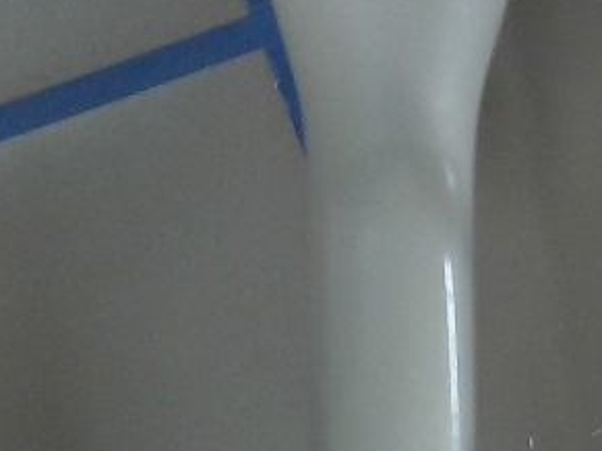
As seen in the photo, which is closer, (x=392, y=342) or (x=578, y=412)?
(x=392, y=342)

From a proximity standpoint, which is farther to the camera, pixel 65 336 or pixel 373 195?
pixel 65 336

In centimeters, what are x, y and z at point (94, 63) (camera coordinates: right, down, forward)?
(-5.4, -4.2, 25.0)

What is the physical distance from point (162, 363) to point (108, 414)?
2.7 centimetres

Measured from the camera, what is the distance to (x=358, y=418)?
132mm

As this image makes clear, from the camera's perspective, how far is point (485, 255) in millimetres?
298

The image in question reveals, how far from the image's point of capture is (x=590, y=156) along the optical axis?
0.285m

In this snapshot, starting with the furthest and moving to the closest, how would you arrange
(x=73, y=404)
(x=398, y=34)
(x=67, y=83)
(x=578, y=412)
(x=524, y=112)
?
(x=578, y=412) → (x=73, y=404) → (x=524, y=112) → (x=67, y=83) → (x=398, y=34)

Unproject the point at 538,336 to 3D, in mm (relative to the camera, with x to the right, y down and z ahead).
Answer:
(79, 37, 319)

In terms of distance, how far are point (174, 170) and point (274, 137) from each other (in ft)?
0.096

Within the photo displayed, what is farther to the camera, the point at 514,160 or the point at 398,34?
the point at 514,160

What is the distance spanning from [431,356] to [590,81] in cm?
16.6

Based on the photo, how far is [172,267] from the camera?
28.5 centimetres

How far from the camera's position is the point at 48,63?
248 mm

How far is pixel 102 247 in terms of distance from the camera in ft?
0.913

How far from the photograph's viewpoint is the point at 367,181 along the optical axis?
131 mm

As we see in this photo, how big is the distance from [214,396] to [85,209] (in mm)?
80

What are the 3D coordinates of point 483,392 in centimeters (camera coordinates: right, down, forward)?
(6.2, 5.7, 32.8)

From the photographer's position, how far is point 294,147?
27.1cm

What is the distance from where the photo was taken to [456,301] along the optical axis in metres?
0.132

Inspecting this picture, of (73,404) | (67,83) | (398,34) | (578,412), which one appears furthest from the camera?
(578,412)

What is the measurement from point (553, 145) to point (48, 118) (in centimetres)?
14.3
